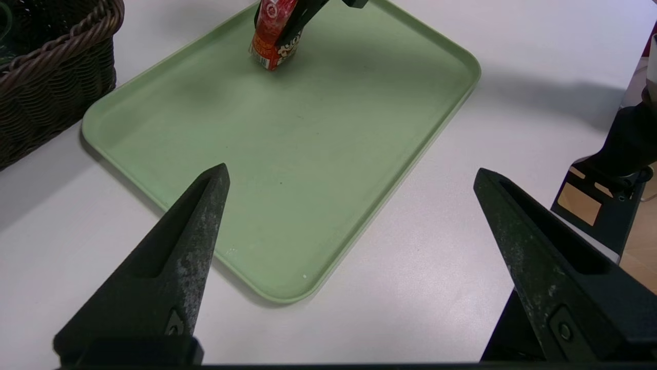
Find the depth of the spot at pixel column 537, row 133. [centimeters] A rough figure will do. Roughly 39 centimetres.
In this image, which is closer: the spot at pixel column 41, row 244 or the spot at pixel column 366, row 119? The spot at pixel column 41, row 244.
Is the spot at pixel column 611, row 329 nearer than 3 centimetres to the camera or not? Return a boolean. False
